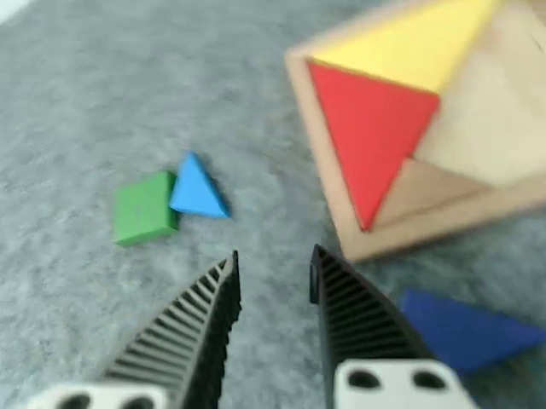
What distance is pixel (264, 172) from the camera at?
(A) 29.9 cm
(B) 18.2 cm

B

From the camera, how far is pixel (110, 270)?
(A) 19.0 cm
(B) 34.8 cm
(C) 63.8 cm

A

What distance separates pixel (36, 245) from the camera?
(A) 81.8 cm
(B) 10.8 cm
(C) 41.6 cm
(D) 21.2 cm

D

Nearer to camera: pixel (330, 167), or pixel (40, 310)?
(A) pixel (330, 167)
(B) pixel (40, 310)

A

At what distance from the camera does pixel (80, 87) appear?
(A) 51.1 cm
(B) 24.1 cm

B

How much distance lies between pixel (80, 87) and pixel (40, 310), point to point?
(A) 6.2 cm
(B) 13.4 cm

B

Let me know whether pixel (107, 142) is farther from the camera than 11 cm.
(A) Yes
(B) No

A

